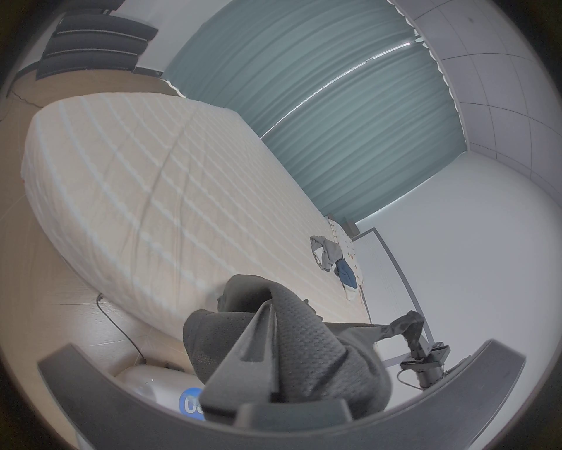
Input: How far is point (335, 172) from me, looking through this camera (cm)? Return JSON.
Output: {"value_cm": 172.6}
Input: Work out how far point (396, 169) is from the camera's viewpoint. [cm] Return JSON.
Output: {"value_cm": 158.8}
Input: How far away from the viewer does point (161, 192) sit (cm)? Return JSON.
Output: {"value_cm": 28.6}
